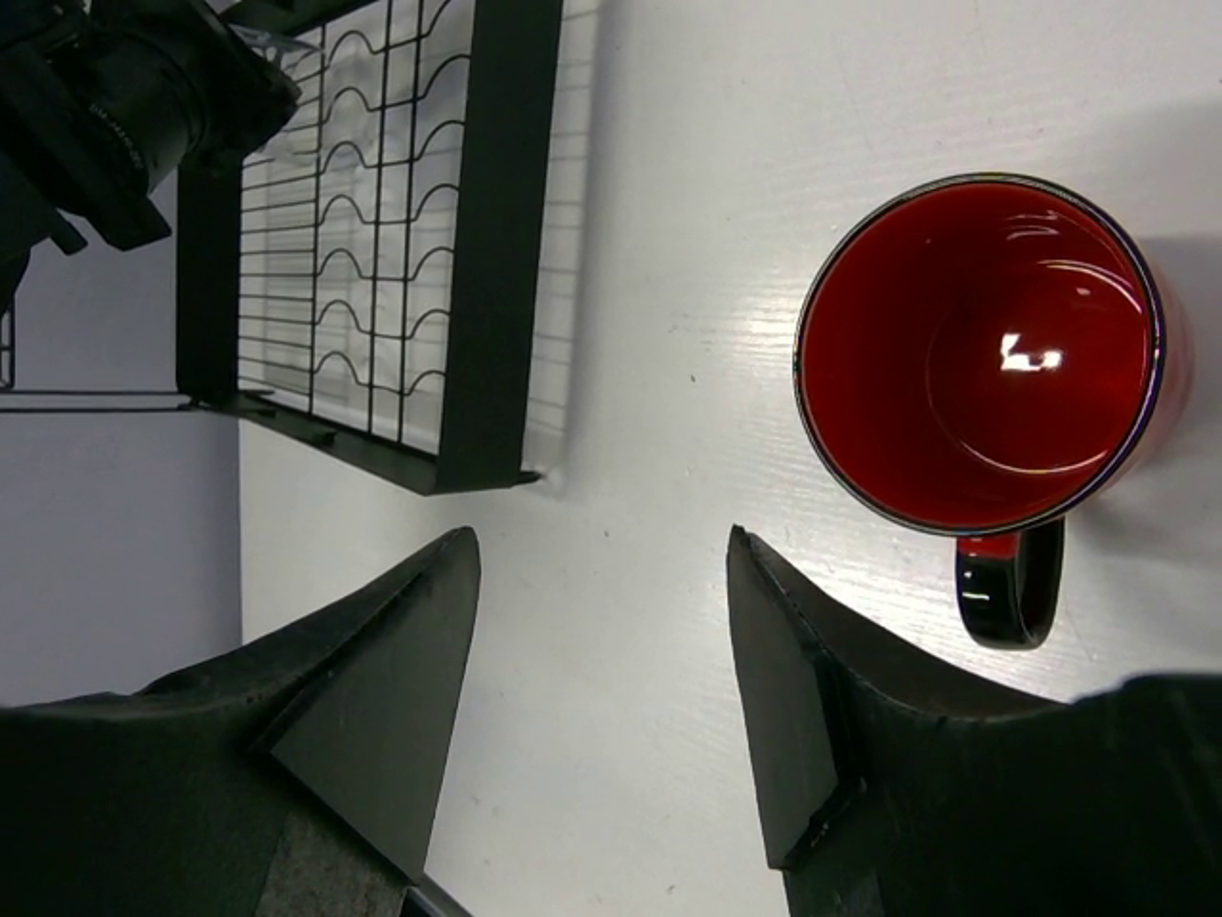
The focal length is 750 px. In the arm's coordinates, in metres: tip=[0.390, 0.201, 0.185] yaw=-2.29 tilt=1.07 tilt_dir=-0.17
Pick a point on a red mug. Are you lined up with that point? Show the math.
Red mug: at (995, 348)
Spot straight below the gripper: (937, 493)
Offset right in the picture ≈ 0.022 m
Offset up in the picture ≈ 0.050 m
Picture right, in the arm's axes = (cos(yaw), sin(yaw)) = (cos(-2.29), sin(-2.29)) = (-0.659, -0.752)
Picture up, in the arm's axes = (-sin(yaw), cos(yaw)) = (0.752, -0.659)
Move = offset right × picture right + offset up × picture up = 0.022 × (-0.659, -0.752) + 0.050 × (0.752, -0.659) = (0.023, -0.049) m
New position = tip + move = (0.390, 0.201) + (0.023, -0.049) = (0.413, 0.152) m
Distance to move = √(0.023² + (-0.049)²) = 0.054 m
Lined up (within 0.02 m)? 0.054 ≥ 0.02, so no
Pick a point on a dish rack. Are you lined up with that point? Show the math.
Dish rack: at (358, 266)
Spot straight below the gripper: (937, 493)
Offset right in the picture ≈ -0.373 m
Offset up in the picture ≈ 0.135 m
Picture right, in the arm's axes = (cos(yaw), sin(yaw)) = (cos(-2.29), sin(-2.29)) = (-0.659, -0.752)
Picture up, in the arm's axes = (-sin(yaw), cos(yaw)) = (0.752, -0.659)
Move = offset right × picture right + offset up × picture up = -0.373 × (-0.659, -0.752) + 0.135 × (0.752, -0.659) = (0.347, 0.192) m
New position = tip + move = (0.390, 0.201) + (0.347, 0.192) = (0.737, 0.393) m
Distance to move = √(0.347² + 0.192²) = 0.397 m
Lined up (within 0.02 m)? 0.397 ≥ 0.02, so no
